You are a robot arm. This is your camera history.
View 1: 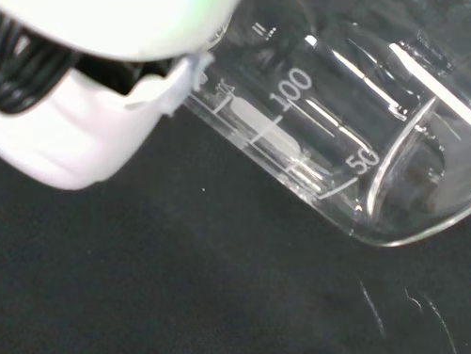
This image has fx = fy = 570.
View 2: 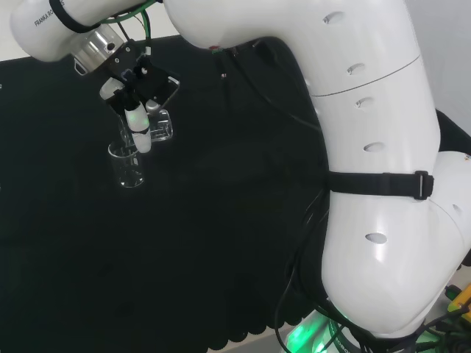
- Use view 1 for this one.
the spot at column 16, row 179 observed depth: 23.2 cm
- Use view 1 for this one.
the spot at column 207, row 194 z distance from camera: 25.1 cm
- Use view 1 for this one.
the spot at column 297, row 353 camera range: 24.6 cm
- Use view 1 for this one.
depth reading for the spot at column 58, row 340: 22.3 cm
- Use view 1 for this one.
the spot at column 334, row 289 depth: 25.7 cm
